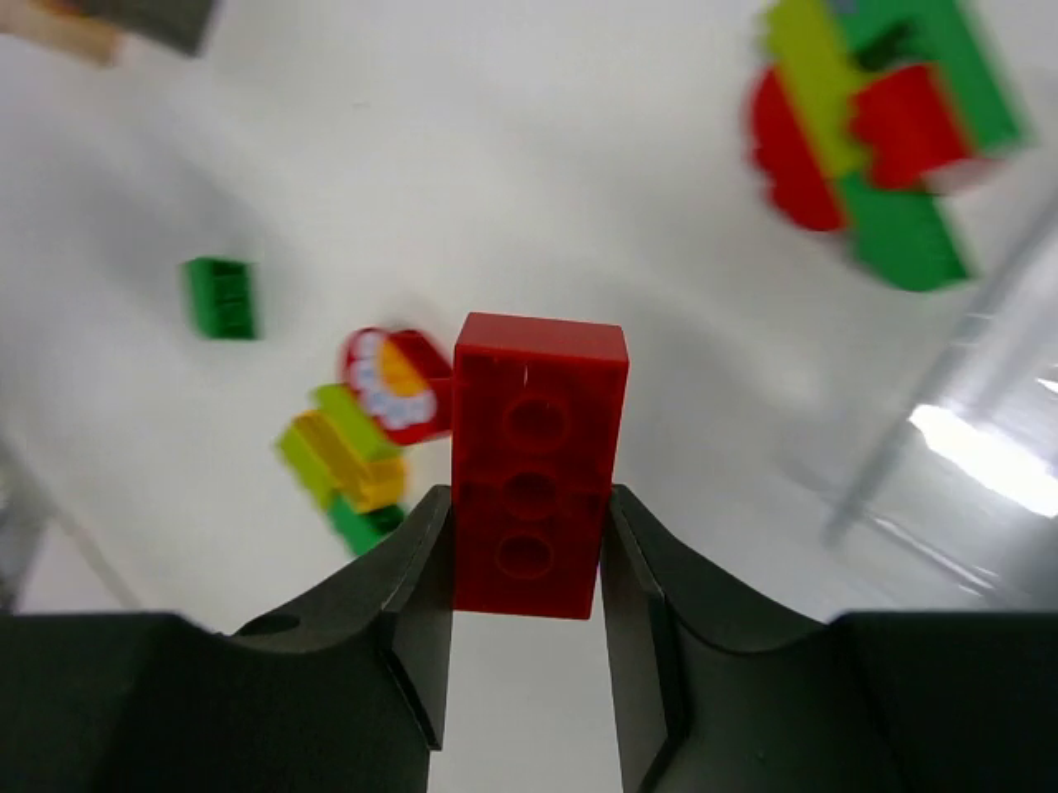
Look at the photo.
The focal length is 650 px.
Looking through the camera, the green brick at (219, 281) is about 367 millimetres away.
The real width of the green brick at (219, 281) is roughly 33 millimetres.
